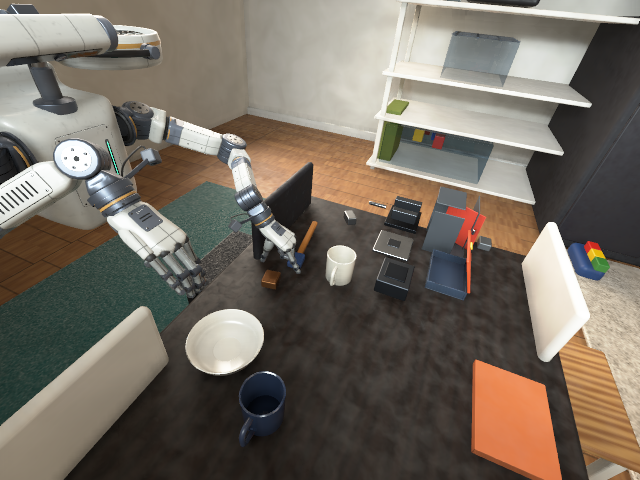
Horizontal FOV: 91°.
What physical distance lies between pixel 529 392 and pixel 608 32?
3359 mm

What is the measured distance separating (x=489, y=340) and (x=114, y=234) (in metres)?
2.423

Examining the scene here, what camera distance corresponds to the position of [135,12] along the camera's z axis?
109.79 inches

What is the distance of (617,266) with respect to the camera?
239.3 centimetres

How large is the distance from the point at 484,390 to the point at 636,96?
2338 mm

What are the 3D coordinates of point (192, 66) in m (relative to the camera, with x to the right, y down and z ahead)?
(-1.446, -1.968, 3.553)

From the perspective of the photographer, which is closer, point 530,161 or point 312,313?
point 312,313

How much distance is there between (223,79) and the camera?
13.396 ft

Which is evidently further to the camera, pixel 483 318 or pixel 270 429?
pixel 483 318

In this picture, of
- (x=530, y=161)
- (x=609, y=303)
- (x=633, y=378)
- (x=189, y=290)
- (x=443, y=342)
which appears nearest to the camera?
(x=189, y=290)

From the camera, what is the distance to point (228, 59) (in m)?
4.060

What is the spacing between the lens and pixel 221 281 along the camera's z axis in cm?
96.3

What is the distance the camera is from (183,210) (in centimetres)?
254.5

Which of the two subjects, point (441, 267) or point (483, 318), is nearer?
point (483, 318)

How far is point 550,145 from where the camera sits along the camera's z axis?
2.834 meters

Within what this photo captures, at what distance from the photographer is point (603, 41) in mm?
2627

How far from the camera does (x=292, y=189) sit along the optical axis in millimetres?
1136

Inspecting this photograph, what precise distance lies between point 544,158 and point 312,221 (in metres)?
3.057

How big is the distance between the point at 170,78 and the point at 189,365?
351.9cm

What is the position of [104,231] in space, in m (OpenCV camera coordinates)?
(-1.570, -0.062, 2.282)

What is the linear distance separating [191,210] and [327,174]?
1.441 metres

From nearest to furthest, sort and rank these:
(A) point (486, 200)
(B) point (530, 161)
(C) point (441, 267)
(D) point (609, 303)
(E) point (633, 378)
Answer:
(C) point (441, 267) < (E) point (633, 378) < (D) point (609, 303) < (A) point (486, 200) < (B) point (530, 161)

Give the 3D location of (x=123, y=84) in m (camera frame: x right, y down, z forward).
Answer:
(-1.806, -1.429, 2.879)
